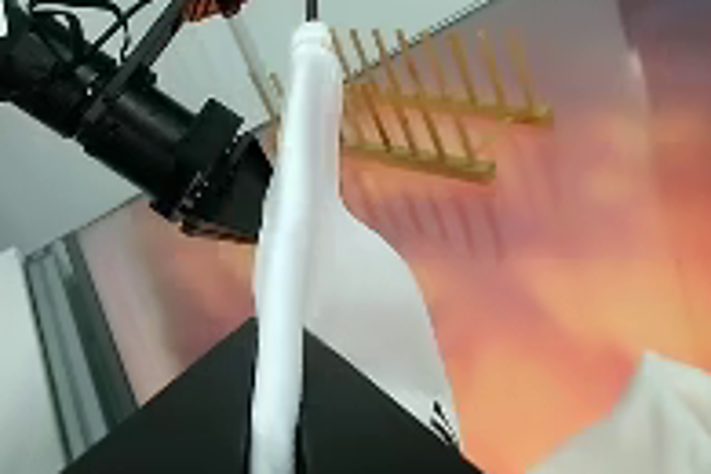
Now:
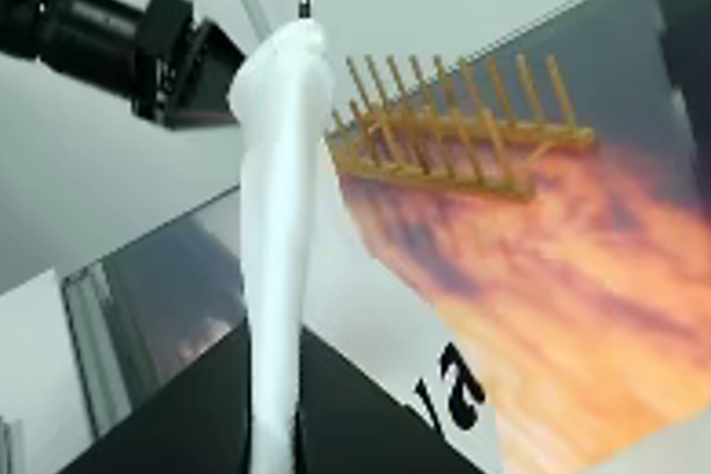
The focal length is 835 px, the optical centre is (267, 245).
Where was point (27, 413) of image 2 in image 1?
out of view
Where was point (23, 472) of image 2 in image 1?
out of view
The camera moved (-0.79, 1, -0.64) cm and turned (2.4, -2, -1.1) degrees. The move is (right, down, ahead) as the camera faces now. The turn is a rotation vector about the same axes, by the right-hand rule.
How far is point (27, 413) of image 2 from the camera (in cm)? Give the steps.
Match in image 1: out of view, so can't triangulate
Depth by eye ≈ 78.2 cm
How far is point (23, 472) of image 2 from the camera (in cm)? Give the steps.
Match in image 1: out of view, so can't triangulate
Depth by eye ≈ 71.9 cm
